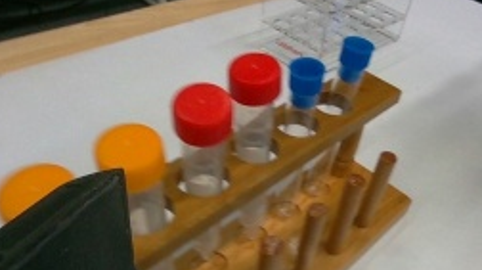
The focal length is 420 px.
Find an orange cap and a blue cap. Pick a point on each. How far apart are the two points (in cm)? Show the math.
Orange cap: at (129, 150), depth ≈ 12.9 cm
Blue cap: at (306, 79), depth ≈ 18.0 cm
Gap in the image plane ≈ 6.6 cm
Depth gap = 18.0 - 12.9 = 5.1 cm
Distance = √(gap in the image plane² + depth gap²) = √(6.6² + 5.1²) = 8.3 cm
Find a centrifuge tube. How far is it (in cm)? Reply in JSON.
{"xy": [201, 102], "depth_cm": 13.9}
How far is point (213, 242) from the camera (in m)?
0.22
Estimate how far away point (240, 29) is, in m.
0.47
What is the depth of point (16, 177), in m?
0.11
